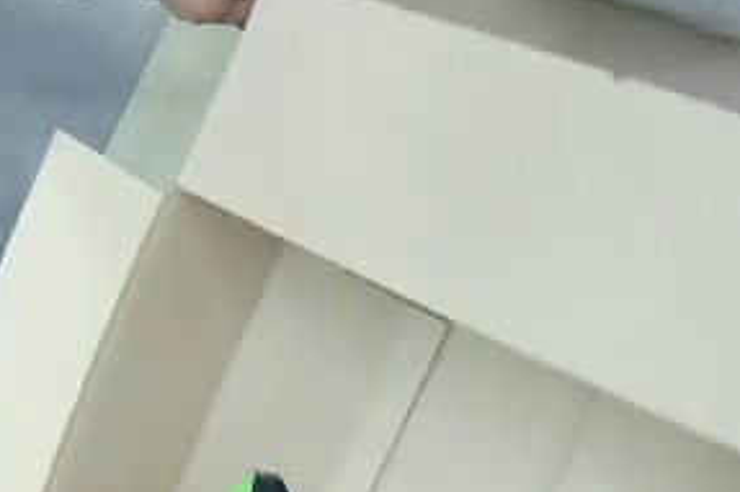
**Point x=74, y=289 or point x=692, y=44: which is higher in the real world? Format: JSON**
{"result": "point x=74, y=289"}

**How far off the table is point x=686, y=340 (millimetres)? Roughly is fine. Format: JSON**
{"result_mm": 111}

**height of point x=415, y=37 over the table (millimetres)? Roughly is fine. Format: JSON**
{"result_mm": 113}

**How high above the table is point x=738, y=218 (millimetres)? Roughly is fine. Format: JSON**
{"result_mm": 112}

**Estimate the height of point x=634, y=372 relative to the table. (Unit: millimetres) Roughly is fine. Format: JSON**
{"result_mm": 110}

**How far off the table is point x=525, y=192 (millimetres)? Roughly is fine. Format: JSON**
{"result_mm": 112}

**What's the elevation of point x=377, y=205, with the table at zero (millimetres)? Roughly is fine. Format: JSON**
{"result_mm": 111}

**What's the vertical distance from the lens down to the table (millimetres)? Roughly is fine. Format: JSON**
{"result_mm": 462}

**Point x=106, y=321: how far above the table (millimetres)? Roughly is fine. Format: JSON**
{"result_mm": 108}

